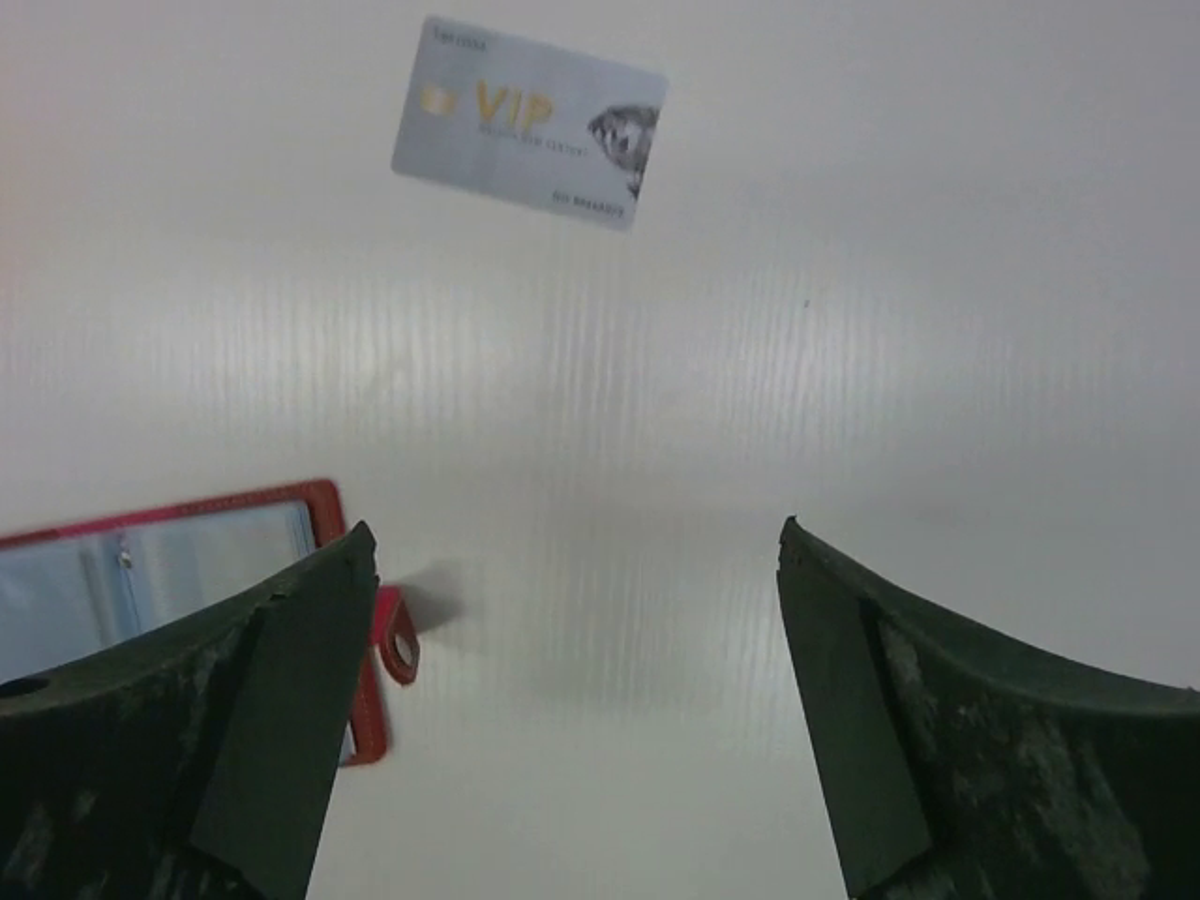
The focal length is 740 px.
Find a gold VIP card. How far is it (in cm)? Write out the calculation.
Location: (518, 120)
Opposite edges: (408, 92), (650, 153)
Apparent size = √((650 − 408)² + (153 − 92)²) = 250 px
Actual size ≈ 8.6 cm
Depth = focal length × actual size / apparent size = 740 × 8.6 / 250 = 25.5 cm
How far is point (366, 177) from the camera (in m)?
0.25
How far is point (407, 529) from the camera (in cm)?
26.1
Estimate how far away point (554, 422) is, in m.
0.26
